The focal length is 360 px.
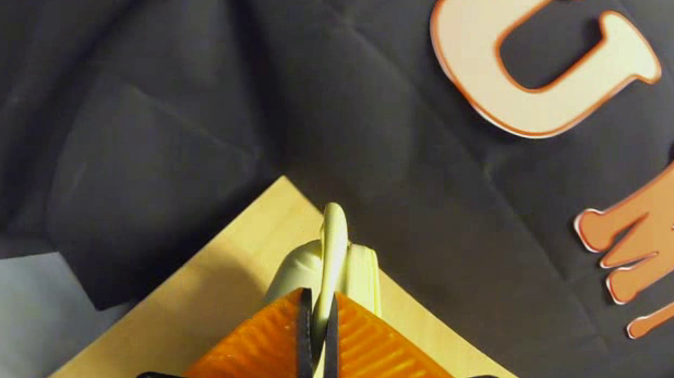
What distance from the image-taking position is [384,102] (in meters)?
0.545

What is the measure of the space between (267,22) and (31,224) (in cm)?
88.0

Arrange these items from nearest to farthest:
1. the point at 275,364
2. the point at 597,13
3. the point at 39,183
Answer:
the point at 275,364 → the point at 597,13 → the point at 39,183

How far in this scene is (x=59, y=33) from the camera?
1.163 ft

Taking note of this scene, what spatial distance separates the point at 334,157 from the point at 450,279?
0.394m

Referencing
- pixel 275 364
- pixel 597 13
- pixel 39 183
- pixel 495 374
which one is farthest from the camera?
pixel 495 374

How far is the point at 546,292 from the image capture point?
0.660 meters

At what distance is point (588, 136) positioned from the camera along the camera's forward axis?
0.463 metres

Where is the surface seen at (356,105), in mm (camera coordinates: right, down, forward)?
(32, -157, 562)

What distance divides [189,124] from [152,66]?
0.515 ft

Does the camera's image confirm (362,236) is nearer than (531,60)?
No

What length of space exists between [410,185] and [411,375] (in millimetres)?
546

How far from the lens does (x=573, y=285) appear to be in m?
0.631

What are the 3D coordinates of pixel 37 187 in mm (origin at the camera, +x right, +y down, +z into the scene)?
(-729, 30, 625)

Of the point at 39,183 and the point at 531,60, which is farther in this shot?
the point at 39,183

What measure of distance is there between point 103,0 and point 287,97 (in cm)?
37.7

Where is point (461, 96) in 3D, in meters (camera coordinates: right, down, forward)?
(0.195, -0.157, 0.498)

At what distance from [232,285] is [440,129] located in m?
0.417

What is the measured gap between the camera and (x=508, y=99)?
475 millimetres

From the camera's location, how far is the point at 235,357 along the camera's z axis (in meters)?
0.092

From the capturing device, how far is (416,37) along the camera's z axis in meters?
0.473

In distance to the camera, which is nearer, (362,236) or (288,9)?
(288,9)

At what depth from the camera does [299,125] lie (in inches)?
24.64
